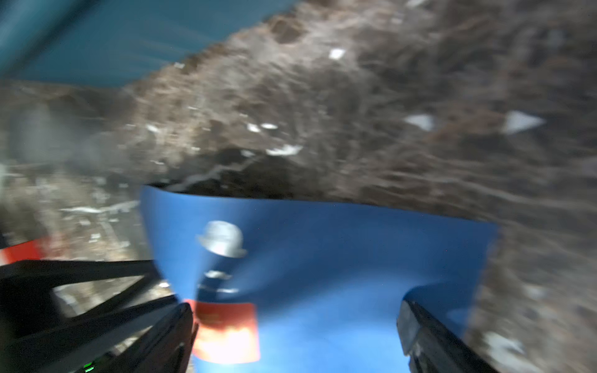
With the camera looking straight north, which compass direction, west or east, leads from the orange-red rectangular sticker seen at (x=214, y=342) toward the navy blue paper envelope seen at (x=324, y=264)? East
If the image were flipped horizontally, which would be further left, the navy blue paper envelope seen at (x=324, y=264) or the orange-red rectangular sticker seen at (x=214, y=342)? The navy blue paper envelope
